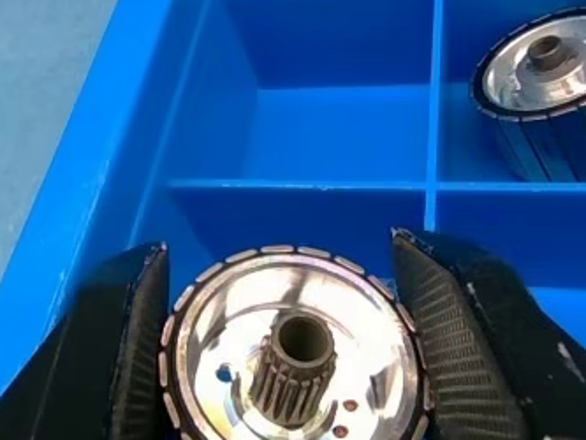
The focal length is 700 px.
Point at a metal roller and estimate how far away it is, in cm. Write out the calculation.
Pixel: (291, 370)
Endpoints: (169, 417), (421, 366)
Apparent size = √((421 - 169)² + (417 - 366)²) = 257 px
True size ≈ 3.4 cm
Depth = focal length × true size / apparent size = 700 × 3.4 / 257 = 9.3 cm
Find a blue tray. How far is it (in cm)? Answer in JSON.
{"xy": [263, 106], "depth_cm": 18.8}
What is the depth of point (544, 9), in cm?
15.2
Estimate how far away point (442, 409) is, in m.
0.09
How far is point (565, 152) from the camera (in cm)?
13.6
